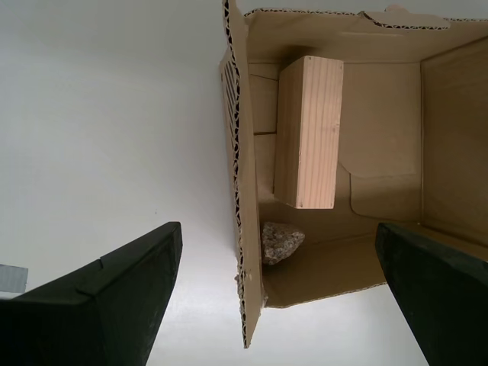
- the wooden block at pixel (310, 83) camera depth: 24.0 cm
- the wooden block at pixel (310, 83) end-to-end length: 12.2 cm
